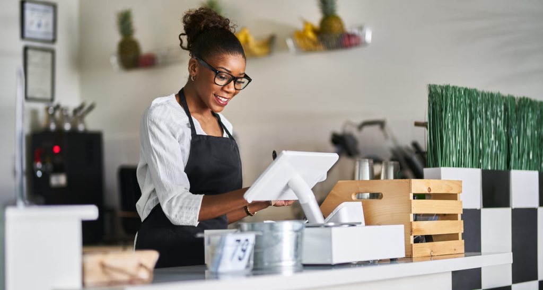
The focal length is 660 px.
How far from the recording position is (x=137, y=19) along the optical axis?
20.0 ft

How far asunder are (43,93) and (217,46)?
4336 millimetres

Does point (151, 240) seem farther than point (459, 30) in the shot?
No

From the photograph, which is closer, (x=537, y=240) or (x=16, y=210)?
(x=16, y=210)

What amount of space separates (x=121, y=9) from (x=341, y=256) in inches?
200

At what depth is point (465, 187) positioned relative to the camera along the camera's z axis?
230 centimetres

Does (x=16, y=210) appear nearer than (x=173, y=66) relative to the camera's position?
Yes

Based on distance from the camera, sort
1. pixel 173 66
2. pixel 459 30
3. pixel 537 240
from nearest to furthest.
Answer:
pixel 537 240
pixel 459 30
pixel 173 66

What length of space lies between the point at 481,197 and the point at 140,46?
4.29 meters

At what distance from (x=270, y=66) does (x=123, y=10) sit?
1789 millimetres

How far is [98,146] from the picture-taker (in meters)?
5.75

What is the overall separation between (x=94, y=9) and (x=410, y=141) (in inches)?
138

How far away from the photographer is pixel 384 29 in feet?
15.3

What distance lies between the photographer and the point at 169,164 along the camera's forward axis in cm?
188

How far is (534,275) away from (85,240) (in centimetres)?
405

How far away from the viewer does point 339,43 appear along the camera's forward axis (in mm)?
4777

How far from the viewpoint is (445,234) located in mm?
2129

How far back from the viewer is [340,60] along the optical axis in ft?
16.0

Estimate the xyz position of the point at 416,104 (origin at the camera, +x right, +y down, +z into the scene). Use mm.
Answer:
(979, -272, 4484)

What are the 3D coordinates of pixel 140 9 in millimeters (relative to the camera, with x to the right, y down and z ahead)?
(-1193, -1235, 6066)

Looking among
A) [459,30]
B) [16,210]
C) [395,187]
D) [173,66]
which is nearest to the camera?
[16,210]

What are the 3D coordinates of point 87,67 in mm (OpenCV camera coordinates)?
(-1784, -755, 6434)

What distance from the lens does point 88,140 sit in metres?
5.68
